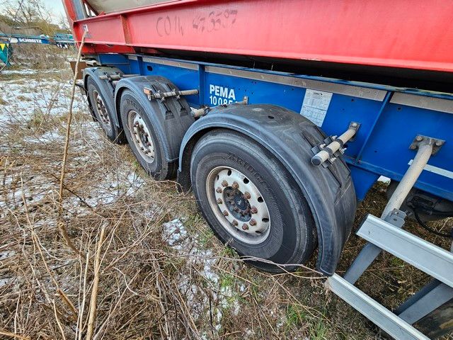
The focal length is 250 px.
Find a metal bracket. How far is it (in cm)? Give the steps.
Position in the image: (167, 94)
Edge pixels: (144, 93), (197, 93)
Apparent size = 197 − 144 = 53 px
Physical size ≈ 44.5 cm
Depth = focal length × physical size / apparent size = 250 × 44.5 / 53 = 209.9 cm
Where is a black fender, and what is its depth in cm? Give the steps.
Position in the image: (296, 162)
Edge pixels: (217, 107), (352, 222)
Apparent size = √((352 − 217)² + (222 − 107)²) = 177 px
Physical size ≈ 93.1 cm
Depth = focal length × physical size / apparent size = 250 × 93.1 / 177 = 131.5 cm
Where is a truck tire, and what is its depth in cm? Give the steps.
Position in the image: (251, 201)
Edge pixels: (202, 137), (299, 263)
Apparent size = √((299 − 202)² + (263 − 137)²) = 159 px
Physical size ≈ 99.2 cm
Depth = focal length × physical size / apparent size = 250 × 99.2 / 159 = 156.0 cm
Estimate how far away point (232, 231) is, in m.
1.790
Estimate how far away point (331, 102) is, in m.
1.423
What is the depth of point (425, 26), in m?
0.887
